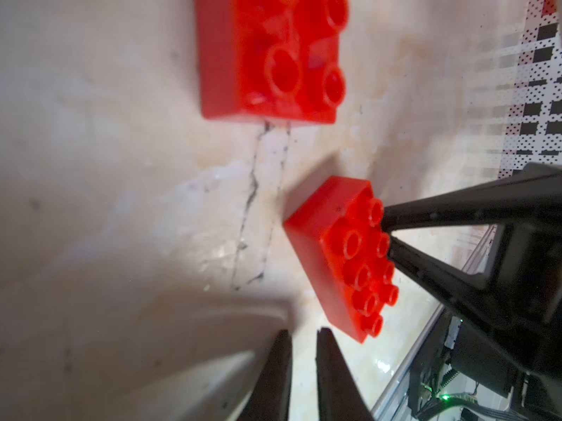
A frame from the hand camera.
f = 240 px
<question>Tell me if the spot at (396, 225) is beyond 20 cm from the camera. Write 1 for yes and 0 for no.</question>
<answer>0</answer>
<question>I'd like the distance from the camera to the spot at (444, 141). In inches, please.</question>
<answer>7 in</answer>
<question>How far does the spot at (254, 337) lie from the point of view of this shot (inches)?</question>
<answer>3 in</answer>
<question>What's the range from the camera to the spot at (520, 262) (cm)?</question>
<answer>8 cm</answer>
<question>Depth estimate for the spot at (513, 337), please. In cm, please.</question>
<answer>8 cm</answer>
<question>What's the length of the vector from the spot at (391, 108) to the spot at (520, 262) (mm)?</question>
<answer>82 mm</answer>
